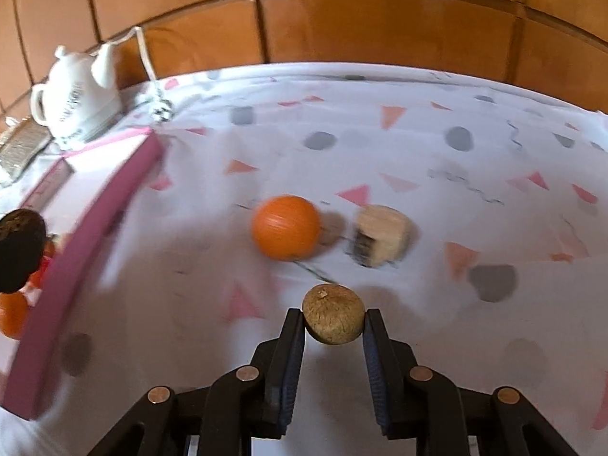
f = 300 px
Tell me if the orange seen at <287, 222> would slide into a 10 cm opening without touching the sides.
yes
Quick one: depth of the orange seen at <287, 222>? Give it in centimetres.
approx. 16.4 cm
